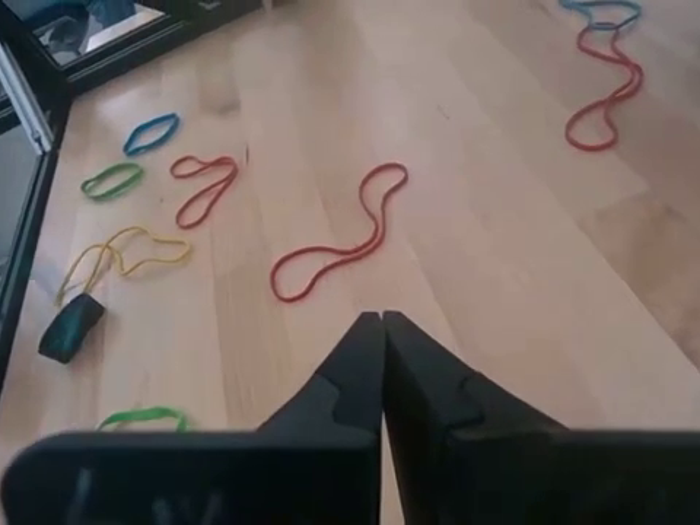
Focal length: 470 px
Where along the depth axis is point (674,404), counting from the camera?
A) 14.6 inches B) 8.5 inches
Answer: B)
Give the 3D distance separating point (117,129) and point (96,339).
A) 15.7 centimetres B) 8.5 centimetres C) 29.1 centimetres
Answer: C)
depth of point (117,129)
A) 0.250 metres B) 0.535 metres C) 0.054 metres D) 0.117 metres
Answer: B)
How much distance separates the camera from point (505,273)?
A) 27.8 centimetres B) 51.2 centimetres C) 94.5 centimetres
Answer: A)
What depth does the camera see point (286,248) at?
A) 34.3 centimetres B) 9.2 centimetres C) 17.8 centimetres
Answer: A)
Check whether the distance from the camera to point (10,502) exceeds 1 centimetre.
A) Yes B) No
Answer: A)
